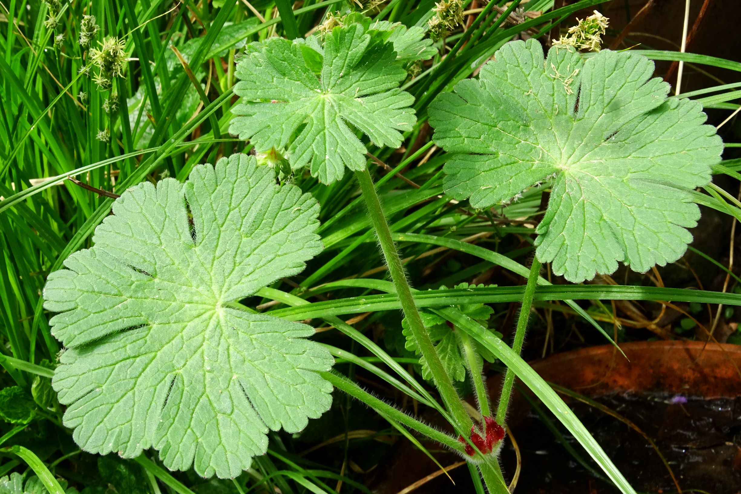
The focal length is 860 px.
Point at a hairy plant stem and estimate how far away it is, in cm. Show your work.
Location: (410, 304)
Endpoints: (357, 173), (461, 431)
Size in pixels = √((461 - 357)² + (431 - 173)²) = 278 px
Real size ≈ 8.6 cm
Distance from the camera = focal length · real size / size in pixels = 860 · 8.6 / 278 = 26.6 cm
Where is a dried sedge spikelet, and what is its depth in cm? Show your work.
Location: (585, 33)
Endpoints: (553, 45), (609, 20)
Size in pixels = √((609 - 553)² + (45 - 20)²) = 61 px
Real size ≈ 2.1 cm
Distance from the camera = focal length · real size / size in pixels = 860 · 2.1 / 61 = 29.6 cm
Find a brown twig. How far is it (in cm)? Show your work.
Location: (93, 188)
Endpoints: (67, 178), (119, 196)
Size in pixels = √((119 - 67)² + (196 - 178)²) = 55 px
Real size ≈ 2.0 cm
Distance from the camera = focal length · real size / size in pixels = 860 · 2.0 / 55 = 31.3 cm
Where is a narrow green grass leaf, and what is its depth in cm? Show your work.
Location: (539, 392)
Endpoints: (454, 308), (634, 493)
Size in pixels = √((634 - 454)² + (493 - 308)²) = 258 px
Real size ≈ 8.5 cm
Distance from the camera = focal length · real size / size in pixels = 860 · 8.5 / 258 = 28.3 cm
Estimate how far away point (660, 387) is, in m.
0.388
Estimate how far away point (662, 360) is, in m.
0.380
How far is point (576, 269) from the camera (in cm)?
25.8
